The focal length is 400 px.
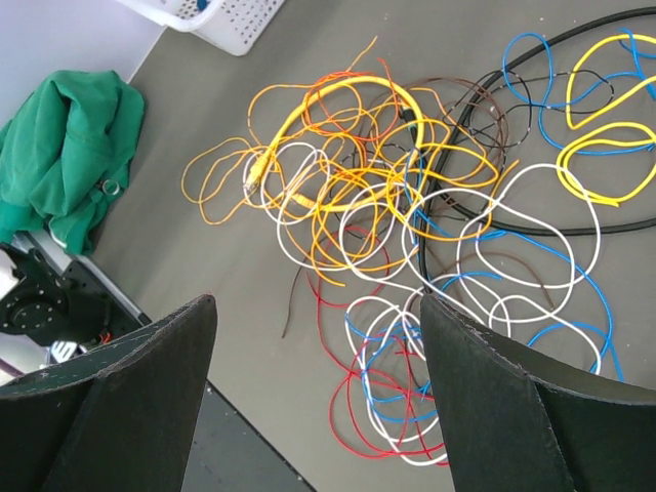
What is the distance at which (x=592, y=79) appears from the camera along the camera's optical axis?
36.8cm

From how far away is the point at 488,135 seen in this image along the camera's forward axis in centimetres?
38.9

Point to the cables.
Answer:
[361,84]

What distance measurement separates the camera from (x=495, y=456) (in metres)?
0.085

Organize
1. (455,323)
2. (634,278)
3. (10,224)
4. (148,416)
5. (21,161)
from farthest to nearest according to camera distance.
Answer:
(10,224), (21,161), (634,278), (455,323), (148,416)

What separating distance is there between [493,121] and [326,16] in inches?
10.34

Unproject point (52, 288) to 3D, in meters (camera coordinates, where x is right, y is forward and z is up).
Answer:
(-0.296, 0.428, -0.042)

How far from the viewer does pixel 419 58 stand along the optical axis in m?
0.441

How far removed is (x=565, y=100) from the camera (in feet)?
1.221

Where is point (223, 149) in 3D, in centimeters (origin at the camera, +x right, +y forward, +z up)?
(-13.3, 51.4, 12.8)

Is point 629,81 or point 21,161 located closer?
point 629,81

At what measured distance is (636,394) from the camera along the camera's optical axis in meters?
0.064

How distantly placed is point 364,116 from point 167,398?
0.401 metres

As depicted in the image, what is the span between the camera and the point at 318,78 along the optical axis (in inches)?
19.14

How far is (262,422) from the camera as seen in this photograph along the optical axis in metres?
0.406

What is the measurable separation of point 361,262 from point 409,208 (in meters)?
0.072

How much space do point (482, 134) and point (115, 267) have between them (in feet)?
1.577

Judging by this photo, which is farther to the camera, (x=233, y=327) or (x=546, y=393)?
(x=233, y=327)
